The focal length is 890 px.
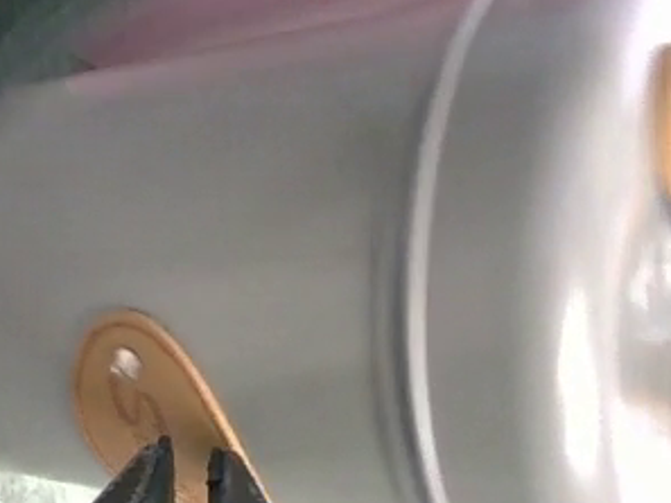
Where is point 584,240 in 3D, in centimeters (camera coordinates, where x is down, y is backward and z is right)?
(-0.1, -12.4, 3.3)

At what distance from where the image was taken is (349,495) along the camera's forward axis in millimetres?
144

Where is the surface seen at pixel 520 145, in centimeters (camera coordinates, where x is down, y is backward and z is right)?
(-1.4, -12.6, 2.4)

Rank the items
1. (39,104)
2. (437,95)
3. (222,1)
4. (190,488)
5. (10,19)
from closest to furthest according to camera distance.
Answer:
(10,19)
(437,95)
(190,488)
(39,104)
(222,1)

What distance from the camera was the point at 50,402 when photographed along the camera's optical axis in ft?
0.556

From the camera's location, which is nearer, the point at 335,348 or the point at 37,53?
the point at 37,53

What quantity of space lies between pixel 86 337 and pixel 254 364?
0.116 feet

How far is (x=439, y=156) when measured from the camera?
0.424ft

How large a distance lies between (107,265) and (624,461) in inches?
3.60

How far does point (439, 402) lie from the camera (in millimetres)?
131

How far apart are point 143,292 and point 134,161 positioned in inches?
0.94

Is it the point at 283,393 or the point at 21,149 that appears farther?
the point at 21,149

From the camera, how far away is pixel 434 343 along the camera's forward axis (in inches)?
5.07

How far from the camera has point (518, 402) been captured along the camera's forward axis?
125mm

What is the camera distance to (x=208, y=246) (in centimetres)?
14.6

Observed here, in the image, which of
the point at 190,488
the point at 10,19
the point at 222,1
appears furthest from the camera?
the point at 222,1

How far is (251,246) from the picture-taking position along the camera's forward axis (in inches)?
5.58

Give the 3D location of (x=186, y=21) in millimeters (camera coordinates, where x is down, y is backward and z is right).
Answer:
(-53, -210, -35)

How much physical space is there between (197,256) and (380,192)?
3.4cm

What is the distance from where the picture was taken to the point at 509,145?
0.414 ft

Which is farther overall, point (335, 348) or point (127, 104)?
point (127, 104)

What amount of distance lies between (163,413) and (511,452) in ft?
0.197
